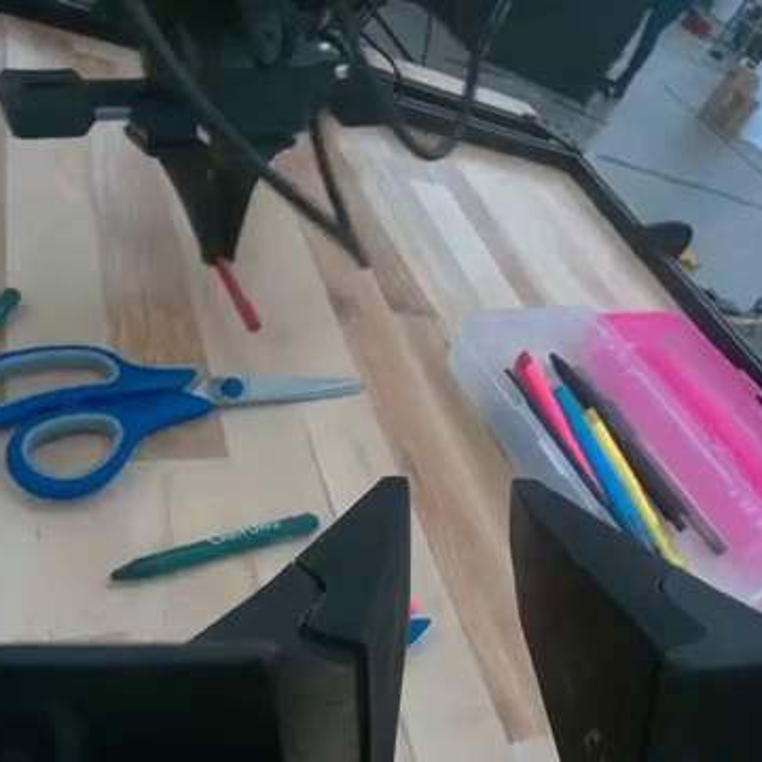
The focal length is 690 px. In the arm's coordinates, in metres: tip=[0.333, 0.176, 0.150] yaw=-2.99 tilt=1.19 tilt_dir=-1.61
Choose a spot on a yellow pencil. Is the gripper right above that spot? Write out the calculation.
Yellow pencil: at (593, 415)
Spot straight below the gripper: below the image
Error right in the image ~ 0.205 m
Error up in the image ~ 0.235 m
Image right, in the arm's axes = (cos(yaw), sin(yaw)) = (cos(-2.99), sin(-2.99)) = (-0.989, -0.151)
Image up, in the arm's axes = (-sin(yaw), cos(yaw)) = (0.151, -0.989)
Move = error right * image right + error up * image up = 0.205 * (-0.989, -0.151) + 0.235 * (0.151, -0.989) = (-0.167, -0.263) m
Goal = tip + move = (0.333, 0.176) + (-0.167, -0.263) = (0.166, -0.087) m
Distance to move = sqrt((-0.167)**2 + (-0.263)**2) = 0.312 m
Lined up (within 0.02 m)? 0.312 >= 0.02, so no
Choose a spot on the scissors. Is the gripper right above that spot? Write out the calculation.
Scissors: at (147, 398)
Spot straight below the gripper: below the image
Error right in the image ~ -0.054 m
Error up in the image ~ 0.149 m
Image right, in the arm's axes = (cos(yaw), sin(yaw)) = (cos(-2.99), sin(-2.99)) = (-0.989, -0.151)
Image up, in the arm's axes = (-sin(yaw), cos(yaw)) = (0.151, -0.989)
Move = error right * image right + error up * image up = -0.054 * (-0.989, -0.151) + 0.149 * (0.151, -0.989) = (0.076, -0.139) m
Goal = tip + move = (0.333, 0.176) + (0.076, -0.139) = (0.409, 0.037) m
Distance to move = sqrt(0.076**2 + (-0.139)**2) = 0.158 m
Lined up (within 0.02 m)? 0.158 >= 0.02, so no
